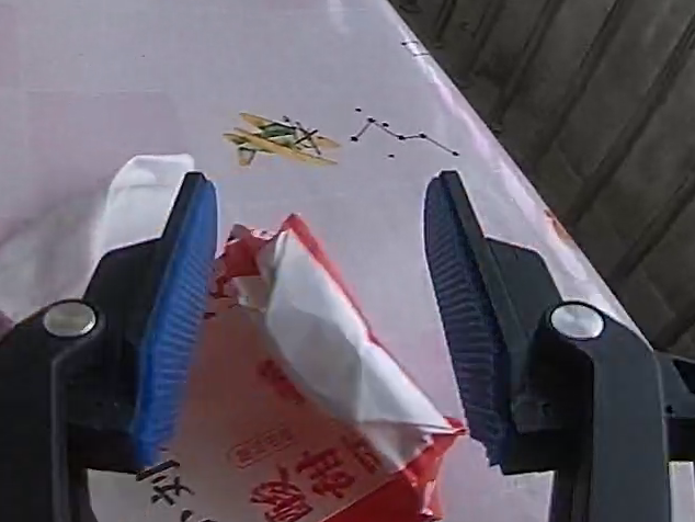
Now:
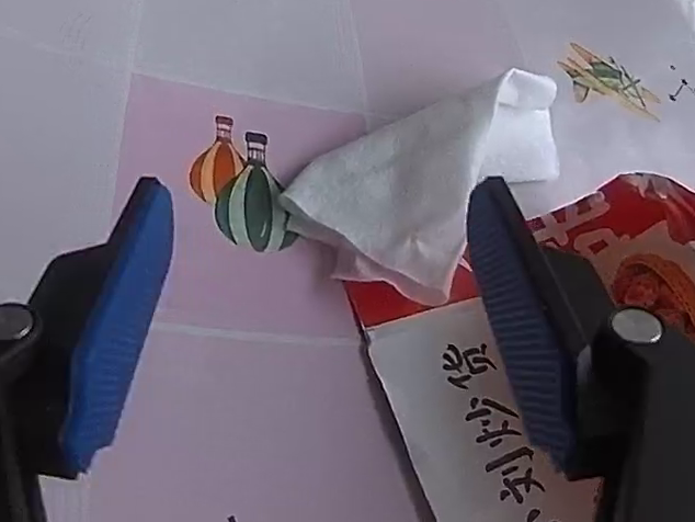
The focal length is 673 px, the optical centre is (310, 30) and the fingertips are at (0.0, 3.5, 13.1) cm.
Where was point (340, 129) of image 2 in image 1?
[4, 231]
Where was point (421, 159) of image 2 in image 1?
[56, 244]
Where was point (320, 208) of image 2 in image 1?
out of view
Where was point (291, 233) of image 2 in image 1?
out of view
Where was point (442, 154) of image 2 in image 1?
[72, 237]
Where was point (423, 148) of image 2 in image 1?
[58, 235]
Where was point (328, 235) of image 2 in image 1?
out of view
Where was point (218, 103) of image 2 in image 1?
out of view
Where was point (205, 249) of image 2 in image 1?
out of view
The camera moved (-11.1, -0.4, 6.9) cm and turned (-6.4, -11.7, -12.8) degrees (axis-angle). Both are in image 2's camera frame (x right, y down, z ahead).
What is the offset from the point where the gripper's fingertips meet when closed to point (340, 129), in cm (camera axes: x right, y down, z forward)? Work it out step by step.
Same point in image 1: (4, 231)
Lens distortion: too large to triangulate
Depth by eye ≈ 26.3 cm
Right of the camera = (x − centre x) × depth / focal length = (340 − 310) × 26.3 / 673 = 1.2 cm
Down from the camera = (y − centre y) × depth / focal length = (129 − 30) × 26.3 / 673 = 3.9 cm
Offset = (right, down, depth) − fingertips = (1.2, 3.9, 26.3) − (0.0, 3.5, 13.1) = (1.2, 0.4, 13.2) cm
Between the fingers? no
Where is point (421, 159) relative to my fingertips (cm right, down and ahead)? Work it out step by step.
Same point in image 1: (56, 244)
Lens distortion: too large to triangulate
Depth by eye ≈ 23.7 cm
Right of the camera = (x − centre x) × depth / focal length = (421 − 310) × 23.7 / 673 = 3.9 cm
Down from the camera = (y − centre y) × depth / focal length = (159 − 30) × 23.7 / 673 = 4.5 cm
Offset = (right, down, depth) − fingertips = (3.9, 4.5, 23.7) − (0.0, 3.5, 13.1) = (3.9, 1.0, 10.6) cm
Between the fingers? no
